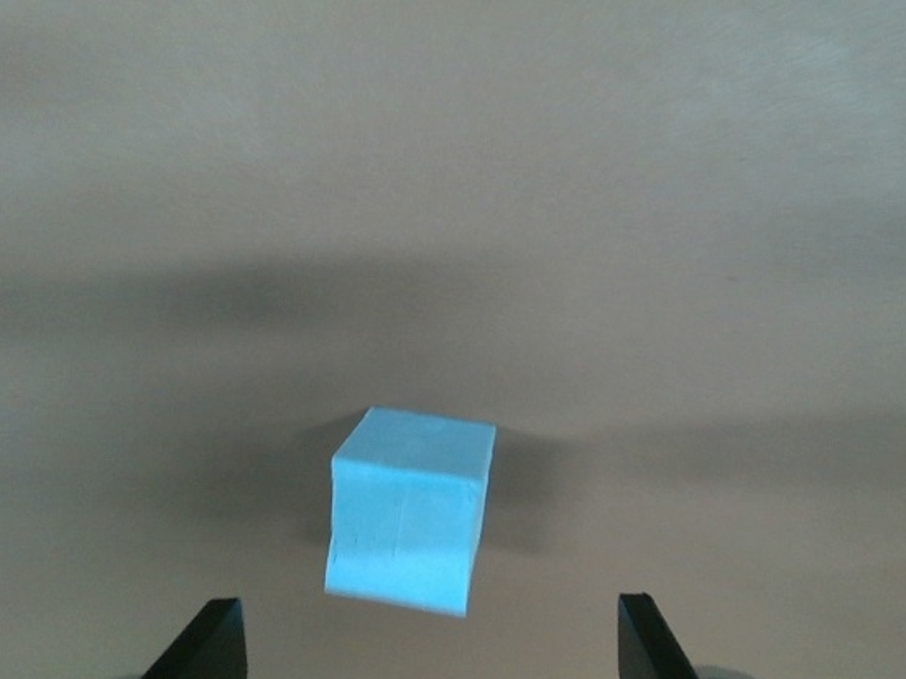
Aiming the tool tip at the blue block located at <410, 510> without moving forward requires 1.1 cm left and 0.6 cm up.
The gripper's remaining advance to be level with the blue block located at <410, 510> is 6.2 cm.
